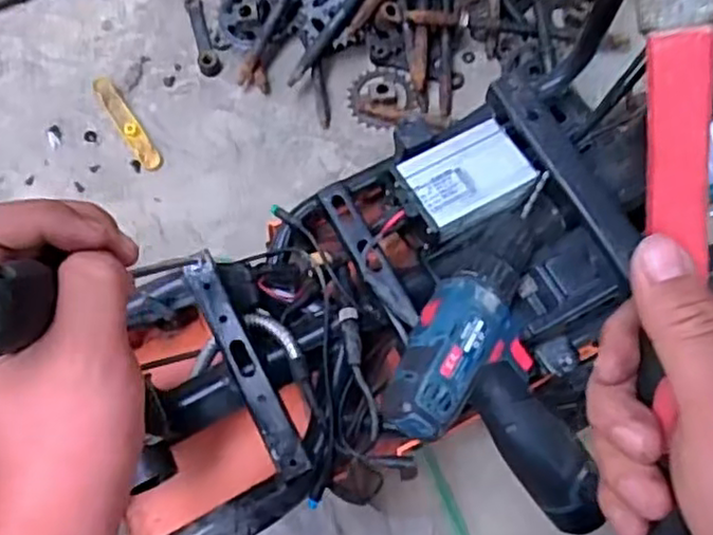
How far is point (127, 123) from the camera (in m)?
0.90
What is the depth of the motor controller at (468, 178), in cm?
57.9
